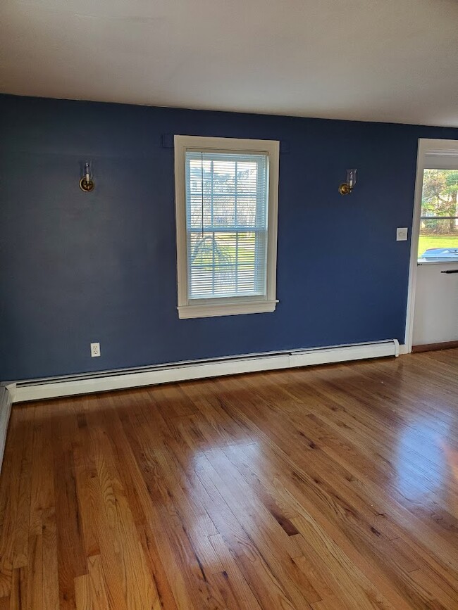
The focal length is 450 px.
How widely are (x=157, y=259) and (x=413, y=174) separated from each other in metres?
2.67

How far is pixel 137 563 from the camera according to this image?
1853mm

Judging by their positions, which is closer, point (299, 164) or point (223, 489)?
point (223, 489)

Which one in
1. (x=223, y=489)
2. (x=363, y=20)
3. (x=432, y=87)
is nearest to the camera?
(x=363, y=20)

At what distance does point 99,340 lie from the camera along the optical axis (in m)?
3.62

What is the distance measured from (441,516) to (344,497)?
0.45m

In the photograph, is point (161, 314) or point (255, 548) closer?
point (255, 548)

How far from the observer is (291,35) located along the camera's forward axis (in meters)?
2.06

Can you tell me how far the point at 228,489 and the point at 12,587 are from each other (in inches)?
41.6

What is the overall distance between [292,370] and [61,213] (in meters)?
2.42

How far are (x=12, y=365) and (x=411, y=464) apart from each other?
9.45 feet

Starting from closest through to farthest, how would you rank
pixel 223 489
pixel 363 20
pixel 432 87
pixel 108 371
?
pixel 363 20 → pixel 223 489 → pixel 432 87 → pixel 108 371

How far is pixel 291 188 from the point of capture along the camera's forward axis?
3.96m

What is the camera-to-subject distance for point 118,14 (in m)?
1.84

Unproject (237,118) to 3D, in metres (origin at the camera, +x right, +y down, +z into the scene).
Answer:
(0.07, -1.54, 3.68)

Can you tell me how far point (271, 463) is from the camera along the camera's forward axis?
2.60 metres

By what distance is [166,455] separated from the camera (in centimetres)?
269

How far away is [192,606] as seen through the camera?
1645 millimetres

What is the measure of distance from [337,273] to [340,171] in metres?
0.94

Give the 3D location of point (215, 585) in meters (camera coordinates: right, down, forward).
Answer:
(-0.05, 1.10, 1.74)

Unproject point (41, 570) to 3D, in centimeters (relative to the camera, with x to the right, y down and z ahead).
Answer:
(-76, 108, 181)

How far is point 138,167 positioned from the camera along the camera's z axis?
3.48 m

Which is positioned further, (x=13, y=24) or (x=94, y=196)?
(x=94, y=196)
